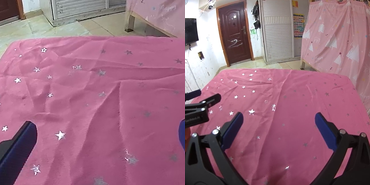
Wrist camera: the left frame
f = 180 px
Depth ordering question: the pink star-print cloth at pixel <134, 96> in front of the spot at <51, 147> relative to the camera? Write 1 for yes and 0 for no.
0
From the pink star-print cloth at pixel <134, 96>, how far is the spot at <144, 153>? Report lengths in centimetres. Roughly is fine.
approximately 7 centimetres
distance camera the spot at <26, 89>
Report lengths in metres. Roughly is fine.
approximately 0.21 metres
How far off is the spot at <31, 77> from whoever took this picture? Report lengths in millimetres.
approximately 227 millimetres
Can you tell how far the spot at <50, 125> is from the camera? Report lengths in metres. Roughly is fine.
approximately 0.17 metres
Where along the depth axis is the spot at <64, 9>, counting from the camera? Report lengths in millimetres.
approximately 1927 millimetres
